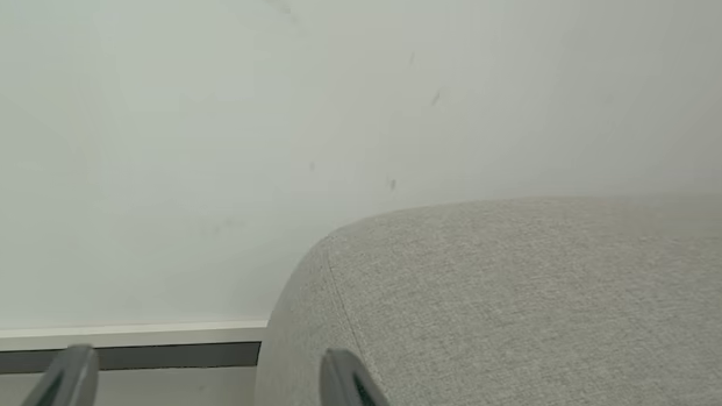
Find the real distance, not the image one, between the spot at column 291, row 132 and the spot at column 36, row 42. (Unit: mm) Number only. 261
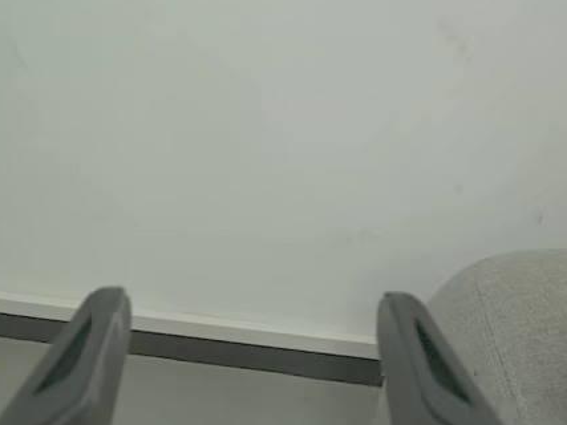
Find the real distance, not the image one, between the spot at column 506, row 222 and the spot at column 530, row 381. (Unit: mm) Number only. 387
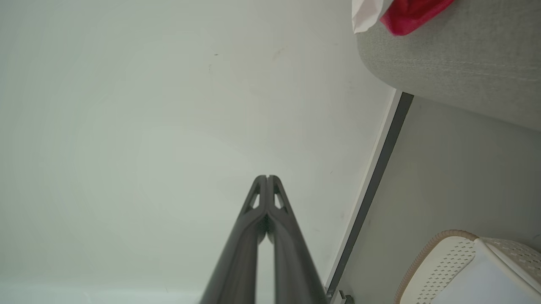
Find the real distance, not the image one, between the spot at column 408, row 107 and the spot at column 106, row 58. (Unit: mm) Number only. 878
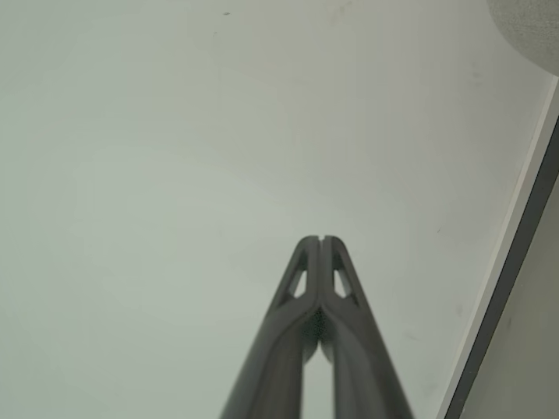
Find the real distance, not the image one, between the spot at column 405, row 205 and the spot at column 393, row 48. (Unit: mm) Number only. 266
